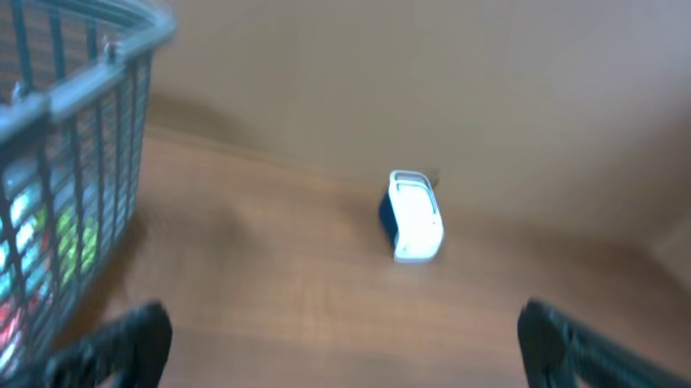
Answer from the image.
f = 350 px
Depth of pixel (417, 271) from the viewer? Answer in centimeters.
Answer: 59.1
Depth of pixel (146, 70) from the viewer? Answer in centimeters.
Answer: 31.6
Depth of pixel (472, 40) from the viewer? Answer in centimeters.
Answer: 58.2
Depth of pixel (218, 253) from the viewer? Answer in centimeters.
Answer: 49.2
